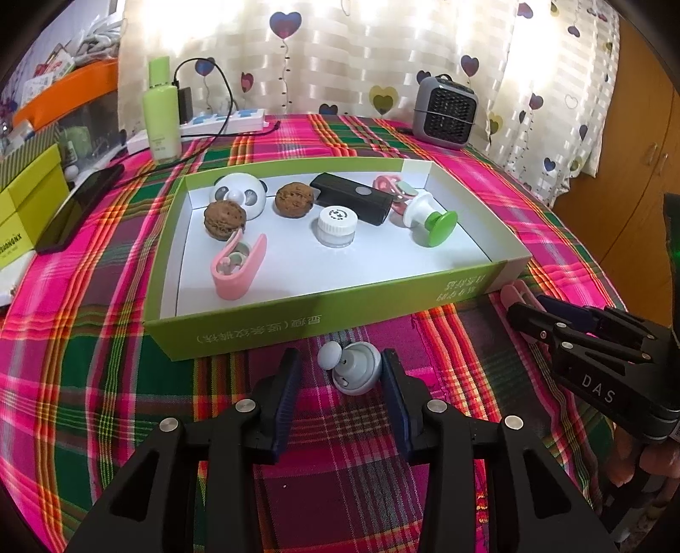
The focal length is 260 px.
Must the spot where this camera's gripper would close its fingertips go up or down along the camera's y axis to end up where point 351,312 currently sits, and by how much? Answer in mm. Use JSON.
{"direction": "up", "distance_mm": 24}

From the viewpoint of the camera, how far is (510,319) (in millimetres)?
157

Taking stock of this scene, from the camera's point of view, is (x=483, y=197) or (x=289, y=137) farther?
(x=289, y=137)

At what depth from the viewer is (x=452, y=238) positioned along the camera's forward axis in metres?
0.209

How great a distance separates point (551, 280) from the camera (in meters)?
0.196

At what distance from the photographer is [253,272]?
152 mm

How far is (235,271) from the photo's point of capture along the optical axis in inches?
5.57

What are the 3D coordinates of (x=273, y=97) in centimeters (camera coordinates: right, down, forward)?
(-13.9, -40.1, 42.6)

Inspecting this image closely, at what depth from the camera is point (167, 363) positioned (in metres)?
0.114

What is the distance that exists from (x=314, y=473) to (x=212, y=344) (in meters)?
0.075

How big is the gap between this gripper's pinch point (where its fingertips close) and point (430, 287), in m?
0.060

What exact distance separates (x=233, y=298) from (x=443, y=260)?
0.151m

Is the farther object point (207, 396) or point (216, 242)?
point (216, 242)

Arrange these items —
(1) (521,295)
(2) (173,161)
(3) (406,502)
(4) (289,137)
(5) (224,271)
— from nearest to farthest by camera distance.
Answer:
(3) (406,502) → (5) (224,271) → (1) (521,295) → (2) (173,161) → (4) (289,137)

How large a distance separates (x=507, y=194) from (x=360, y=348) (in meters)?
0.360

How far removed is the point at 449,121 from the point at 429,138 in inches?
2.02

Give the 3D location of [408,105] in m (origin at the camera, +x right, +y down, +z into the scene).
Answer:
(0.161, -0.431, 0.488)

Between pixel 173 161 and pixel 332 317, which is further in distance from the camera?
pixel 173 161

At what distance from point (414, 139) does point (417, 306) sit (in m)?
0.401

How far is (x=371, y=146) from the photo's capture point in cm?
33.7

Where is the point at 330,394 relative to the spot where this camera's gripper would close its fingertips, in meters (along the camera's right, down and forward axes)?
(-0.004, 0.016, -0.012)

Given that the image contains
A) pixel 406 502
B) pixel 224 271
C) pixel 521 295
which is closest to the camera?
pixel 406 502

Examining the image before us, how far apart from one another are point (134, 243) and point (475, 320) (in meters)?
0.269

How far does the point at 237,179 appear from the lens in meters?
0.181

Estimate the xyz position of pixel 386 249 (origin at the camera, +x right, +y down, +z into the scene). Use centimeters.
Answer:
(3.4, -2.9, 18.8)

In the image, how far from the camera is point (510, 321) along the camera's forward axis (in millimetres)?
157

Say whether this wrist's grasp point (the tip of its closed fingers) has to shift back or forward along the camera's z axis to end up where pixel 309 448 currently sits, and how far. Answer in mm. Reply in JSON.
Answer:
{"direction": "back", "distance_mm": 31}
